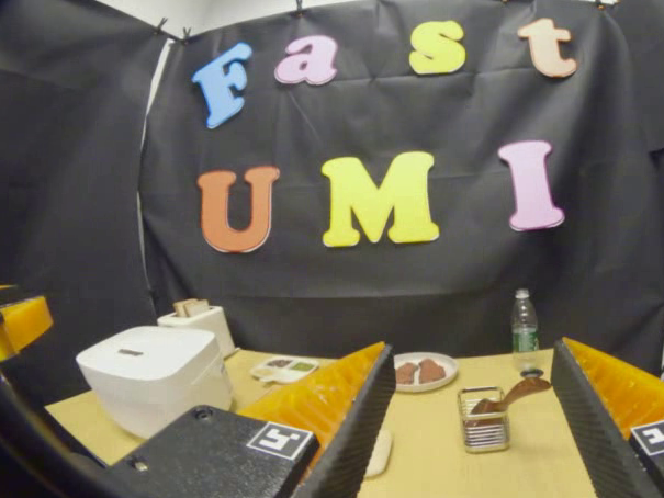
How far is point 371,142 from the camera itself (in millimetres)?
1046

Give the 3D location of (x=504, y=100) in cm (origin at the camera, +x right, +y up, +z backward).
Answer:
(51.1, 53.3, -90.1)

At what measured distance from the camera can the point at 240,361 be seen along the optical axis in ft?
3.11

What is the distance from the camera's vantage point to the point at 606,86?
761 mm

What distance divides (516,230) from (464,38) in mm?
799

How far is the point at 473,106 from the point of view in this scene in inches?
37.23

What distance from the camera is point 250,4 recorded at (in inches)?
53.17

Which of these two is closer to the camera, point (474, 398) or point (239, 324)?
point (474, 398)

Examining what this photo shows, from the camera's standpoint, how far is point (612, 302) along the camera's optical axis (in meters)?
0.78

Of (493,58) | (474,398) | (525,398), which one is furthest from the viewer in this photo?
(493,58)

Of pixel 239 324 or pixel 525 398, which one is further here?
pixel 239 324

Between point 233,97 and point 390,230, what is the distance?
0.78 metres

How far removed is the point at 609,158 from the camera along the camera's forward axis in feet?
2.53

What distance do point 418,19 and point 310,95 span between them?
1.721 feet

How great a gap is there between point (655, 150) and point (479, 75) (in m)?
0.66

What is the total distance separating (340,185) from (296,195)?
14.5 cm

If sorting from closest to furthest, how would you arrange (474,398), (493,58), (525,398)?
1. (474,398)
2. (525,398)
3. (493,58)

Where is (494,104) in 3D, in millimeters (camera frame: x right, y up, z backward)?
(481, 516, -915)

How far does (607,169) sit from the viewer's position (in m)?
0.78

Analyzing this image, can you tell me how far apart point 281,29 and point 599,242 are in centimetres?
143.5

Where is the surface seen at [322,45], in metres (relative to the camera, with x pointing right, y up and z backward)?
(-0.106, 0.813, -1.084)

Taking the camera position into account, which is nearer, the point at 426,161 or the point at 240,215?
the point at 426,161

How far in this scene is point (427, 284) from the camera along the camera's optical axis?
3.175ft
